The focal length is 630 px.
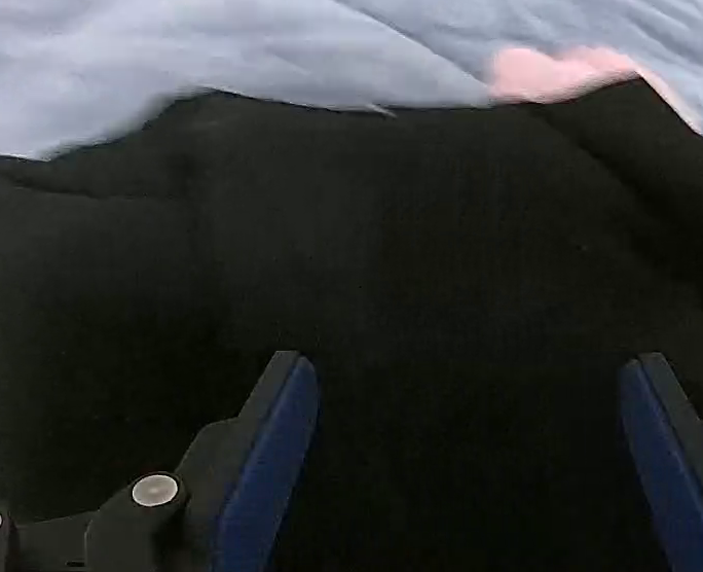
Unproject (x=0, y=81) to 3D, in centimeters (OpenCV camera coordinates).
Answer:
(-21.0, -10.7, 31.6)

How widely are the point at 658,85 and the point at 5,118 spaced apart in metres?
0.453

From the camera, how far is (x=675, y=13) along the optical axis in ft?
1.525

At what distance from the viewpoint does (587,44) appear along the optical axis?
43.4 centimetres

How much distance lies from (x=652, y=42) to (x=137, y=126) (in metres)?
0.400

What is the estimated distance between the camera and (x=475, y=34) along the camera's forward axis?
0.416 metres

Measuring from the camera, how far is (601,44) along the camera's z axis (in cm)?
43.7

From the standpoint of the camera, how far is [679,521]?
8.0 cm

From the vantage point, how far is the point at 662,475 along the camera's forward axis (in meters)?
0.089

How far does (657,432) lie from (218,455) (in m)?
0.069

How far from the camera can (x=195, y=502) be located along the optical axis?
0.085 metres

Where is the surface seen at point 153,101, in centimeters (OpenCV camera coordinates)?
(-11.3, -9.7, 33.2)

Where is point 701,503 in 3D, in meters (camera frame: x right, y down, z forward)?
(0.045, 0.031, 0.073)

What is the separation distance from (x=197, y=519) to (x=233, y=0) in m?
0.369

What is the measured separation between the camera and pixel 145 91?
33.5 cm

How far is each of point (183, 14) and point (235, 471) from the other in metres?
0.346

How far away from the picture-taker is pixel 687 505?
78 mm

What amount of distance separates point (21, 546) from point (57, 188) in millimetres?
242
